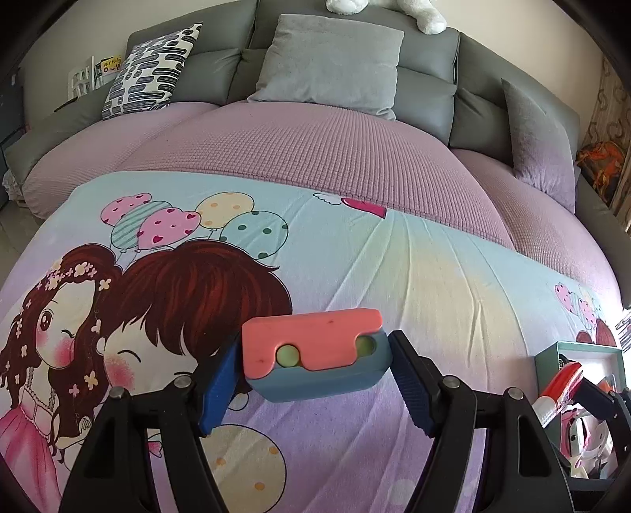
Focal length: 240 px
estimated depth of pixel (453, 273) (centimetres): 20.2
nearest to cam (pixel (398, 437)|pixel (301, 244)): pixel (398, 437)
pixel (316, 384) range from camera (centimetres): 9.9
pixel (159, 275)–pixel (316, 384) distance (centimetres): 14.1
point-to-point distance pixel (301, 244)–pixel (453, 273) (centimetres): 14.3
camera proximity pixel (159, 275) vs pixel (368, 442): pixel (368, 442)
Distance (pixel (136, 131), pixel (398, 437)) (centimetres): 75.9
